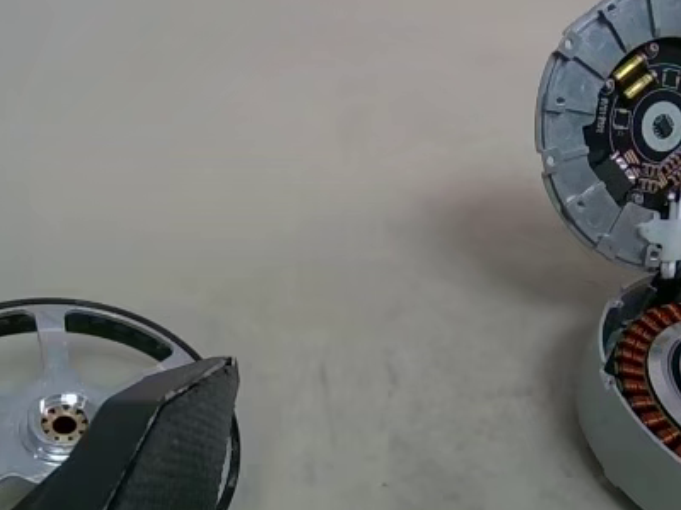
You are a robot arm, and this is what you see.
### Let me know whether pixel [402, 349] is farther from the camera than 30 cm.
No

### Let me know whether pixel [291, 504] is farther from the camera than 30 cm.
No

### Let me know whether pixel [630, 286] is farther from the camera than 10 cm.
Yes

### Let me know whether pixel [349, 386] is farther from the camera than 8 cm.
Yes

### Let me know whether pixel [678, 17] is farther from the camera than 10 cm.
Yes

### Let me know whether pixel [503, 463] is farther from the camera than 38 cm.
No

